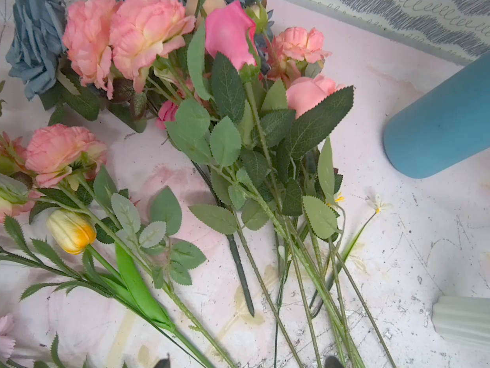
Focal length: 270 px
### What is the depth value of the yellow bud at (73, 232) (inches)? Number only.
9.8

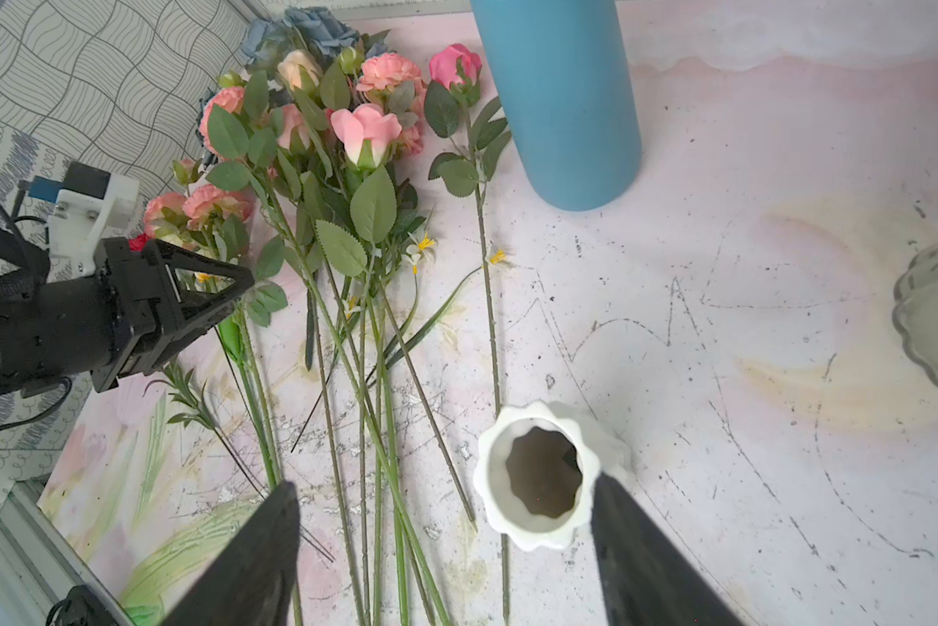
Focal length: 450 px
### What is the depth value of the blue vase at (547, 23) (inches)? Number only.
9.4

